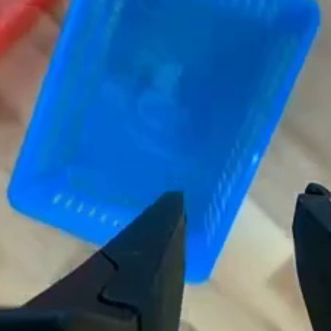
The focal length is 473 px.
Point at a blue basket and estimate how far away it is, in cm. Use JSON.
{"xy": [161, 106], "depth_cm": 29.0}
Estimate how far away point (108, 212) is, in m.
0.27
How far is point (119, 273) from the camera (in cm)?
6.6
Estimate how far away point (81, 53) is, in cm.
25.4
